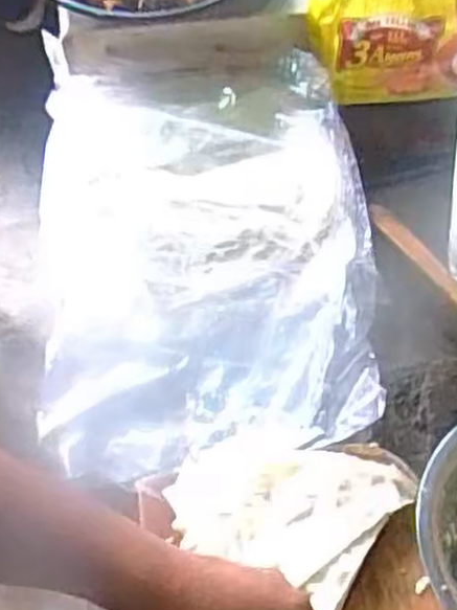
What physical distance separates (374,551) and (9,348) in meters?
1.178

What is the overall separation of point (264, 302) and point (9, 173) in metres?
1.359

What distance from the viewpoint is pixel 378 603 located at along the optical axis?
1.617 ft

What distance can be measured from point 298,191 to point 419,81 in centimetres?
18.0

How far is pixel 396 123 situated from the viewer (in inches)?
31.13

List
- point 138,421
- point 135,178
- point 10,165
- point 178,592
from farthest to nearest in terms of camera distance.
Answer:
point 10,165 → point 135,178 → point 138,421 → point 178,592

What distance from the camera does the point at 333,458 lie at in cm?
53.4

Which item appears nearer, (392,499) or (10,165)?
(392,499)

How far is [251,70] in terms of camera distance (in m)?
0.709

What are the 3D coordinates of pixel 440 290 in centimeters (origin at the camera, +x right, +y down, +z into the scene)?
(16.0, -1.1, 60.4)

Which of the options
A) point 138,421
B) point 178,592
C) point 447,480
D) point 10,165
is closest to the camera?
point 178,592

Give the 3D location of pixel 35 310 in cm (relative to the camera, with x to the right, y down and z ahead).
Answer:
(-36.7, 1.2, 160.5)

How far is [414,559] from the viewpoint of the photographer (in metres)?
0.500

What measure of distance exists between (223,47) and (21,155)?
1.228 metres

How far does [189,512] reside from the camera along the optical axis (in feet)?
1.718

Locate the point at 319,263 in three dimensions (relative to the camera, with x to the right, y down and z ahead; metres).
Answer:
(0.068, -0.031, 0.604)

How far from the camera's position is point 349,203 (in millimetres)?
642

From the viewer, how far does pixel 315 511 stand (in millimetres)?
514

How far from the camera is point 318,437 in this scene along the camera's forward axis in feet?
1.818

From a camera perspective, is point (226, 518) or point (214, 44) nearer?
point (226, 518)

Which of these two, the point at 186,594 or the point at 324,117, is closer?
the point at 186,594

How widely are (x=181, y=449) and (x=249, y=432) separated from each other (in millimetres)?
48

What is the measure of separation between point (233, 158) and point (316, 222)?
8.2cm
